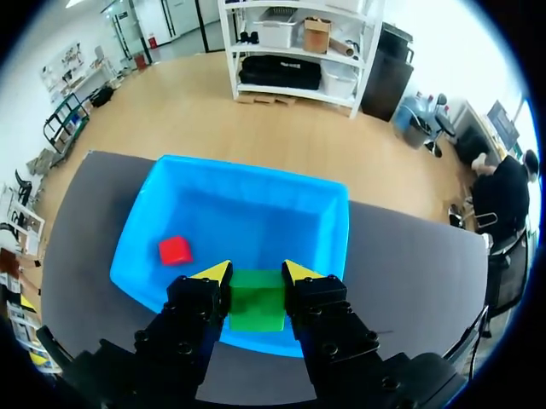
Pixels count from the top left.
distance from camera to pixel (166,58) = 2.35 m
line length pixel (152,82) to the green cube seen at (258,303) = 3.17 m
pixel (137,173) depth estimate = 0.30 m
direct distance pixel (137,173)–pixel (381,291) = 0.46 m
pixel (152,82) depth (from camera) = 1.97 m
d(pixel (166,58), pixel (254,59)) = 2.57 m
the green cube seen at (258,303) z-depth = 0.09 m
